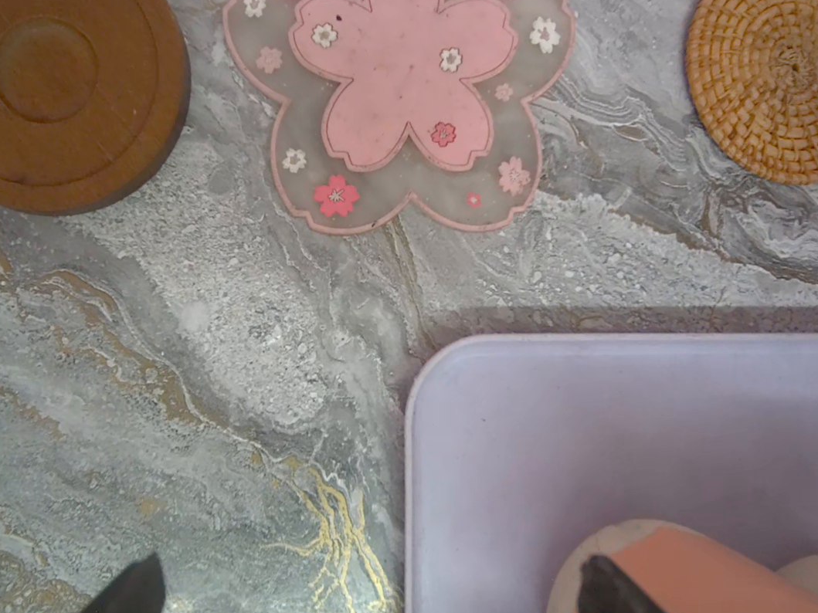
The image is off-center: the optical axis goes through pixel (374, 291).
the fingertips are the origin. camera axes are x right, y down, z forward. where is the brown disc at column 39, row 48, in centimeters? (-13.4, -14.2, 11.5)
